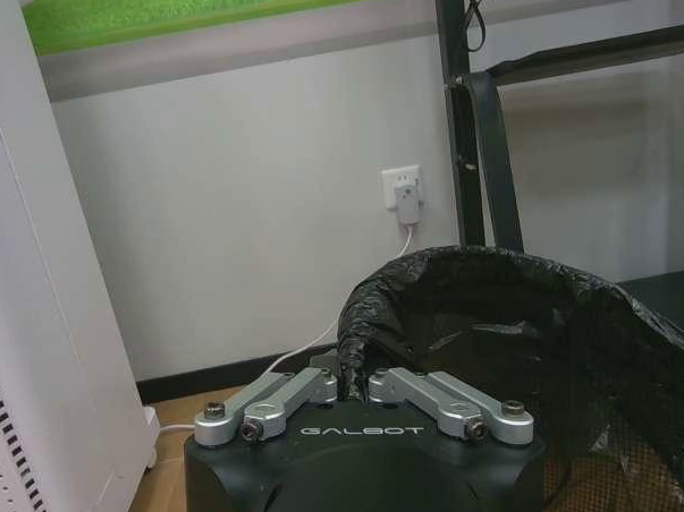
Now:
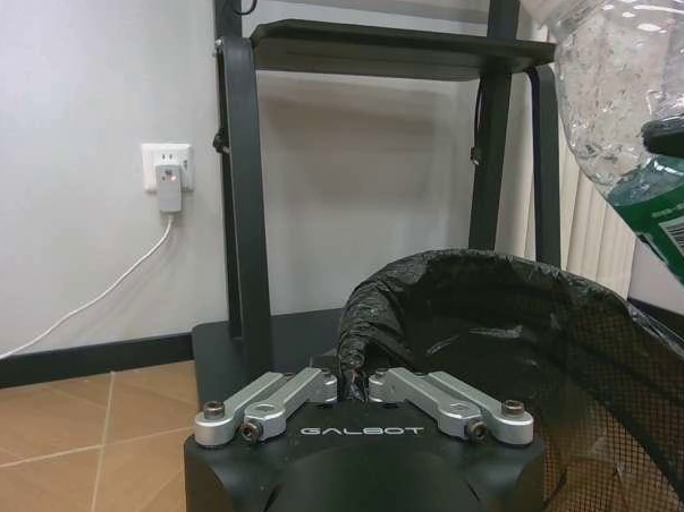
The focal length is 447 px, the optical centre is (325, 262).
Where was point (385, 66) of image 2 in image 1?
[603, 63]
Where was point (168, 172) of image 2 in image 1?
[407, 191]
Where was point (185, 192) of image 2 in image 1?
[419, 205]
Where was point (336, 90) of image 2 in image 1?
[542, 91]
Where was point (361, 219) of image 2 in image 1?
[575, 206]
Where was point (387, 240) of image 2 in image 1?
[603, 223]
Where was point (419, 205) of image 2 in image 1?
[634, 185]
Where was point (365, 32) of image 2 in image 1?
[603, 45]
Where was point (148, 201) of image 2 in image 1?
[389, 217]
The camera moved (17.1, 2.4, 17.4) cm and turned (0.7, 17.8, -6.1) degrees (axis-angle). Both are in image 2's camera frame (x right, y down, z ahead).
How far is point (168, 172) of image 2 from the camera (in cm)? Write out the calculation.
Match in image 1: (407, 191)
Lens distortion: small
Without the rotation = (407, 191) rotated by (-0.7, -17.8, 6.1) degrees = (274, 199)
Disparity in x = 274 - 168 = 106 px
Pixels from centre = 274 - 325 = -51 px
Depth = (focal length * move right - pixels from centre * move ahead) / disparity = (447 * 17.1 - (-51) * 17.4) / 106 = (7643.7 - (-887.4)) / 106 = 8531.1 / 106 = 80.5 cm
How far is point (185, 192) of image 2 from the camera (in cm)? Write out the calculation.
Match in image 1: (419, 205)
Lens distortion: small
Without the rotation = (419, 205) rotated by (-0.7, -17.8, 6.1) degrees = (284, 214)
Disparity in x = 284 - 185 = 99 px
Pixels from centre = 284 - 325 = -41 px
Depth = (focal length * move right - pixels from centre * move ahead) / disparity = (447 * 17.1 - (-41) * 17.4) / 99 = (7643.7 - (-713.4)) / 99 = 8357.1 / 99 = 84.4 cm
